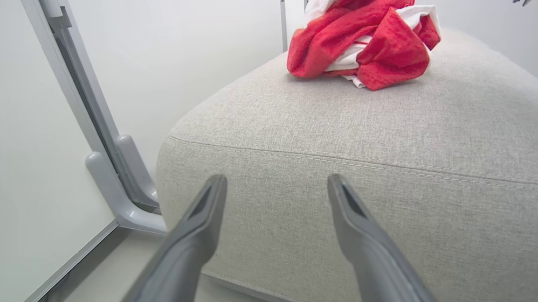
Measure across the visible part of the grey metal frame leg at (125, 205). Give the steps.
Physical span ≈ 19.8 cm
Edge pixels: (85, 162), (150, 231)
Span in the image = √((150 − 85)² + (231 − 162)²) = 95 px
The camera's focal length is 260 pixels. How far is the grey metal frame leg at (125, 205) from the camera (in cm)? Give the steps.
Depth = focal length × physical span / span in the image = 260 × 19.8 / 95 = 54.2 cm
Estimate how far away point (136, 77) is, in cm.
60.2
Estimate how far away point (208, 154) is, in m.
0.314
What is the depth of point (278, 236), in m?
0.300
